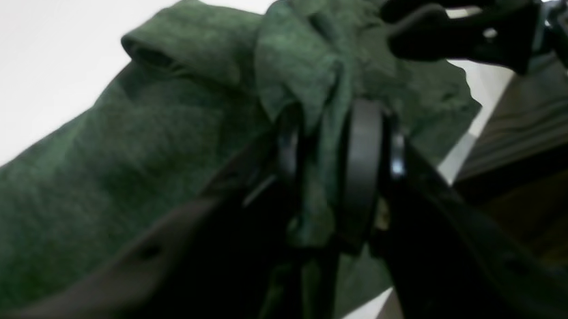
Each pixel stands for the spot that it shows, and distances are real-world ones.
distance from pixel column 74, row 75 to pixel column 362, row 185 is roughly 18 centimeters
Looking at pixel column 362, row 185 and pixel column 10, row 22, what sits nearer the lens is pixel column 362, row 185.
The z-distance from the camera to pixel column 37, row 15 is 21 centimeters.
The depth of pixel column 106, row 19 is 23 centimeters.
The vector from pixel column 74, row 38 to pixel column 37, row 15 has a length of 2 centimeters.
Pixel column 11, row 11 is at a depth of 21 centimeters.
